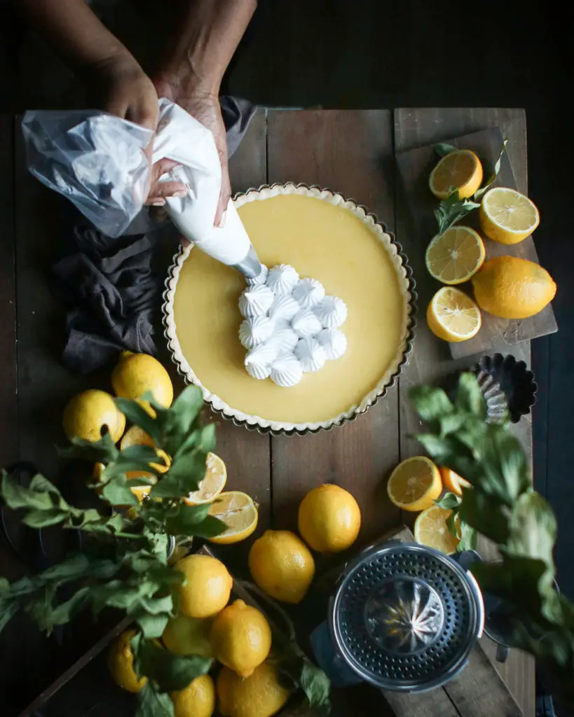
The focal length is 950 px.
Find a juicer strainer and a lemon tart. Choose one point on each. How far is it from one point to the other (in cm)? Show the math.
Juicer strainer: at (404, 616), depth ≈ 86.8 cm
Lemon tart: at (314, 255), depth ≈ 104.6 cm
Difference across the image ≈ 35.7 cm
Depth difference = 104.6 - 86.8 = 17.8 cm
Distance = √(difference across the image² + depth difference²) = √(35.7² + 17.8²) = 39.9 cm
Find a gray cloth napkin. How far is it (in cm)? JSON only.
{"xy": [119, 279], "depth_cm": 103.3}
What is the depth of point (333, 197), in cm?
104.2
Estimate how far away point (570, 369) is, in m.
1.351
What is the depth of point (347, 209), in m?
1.044
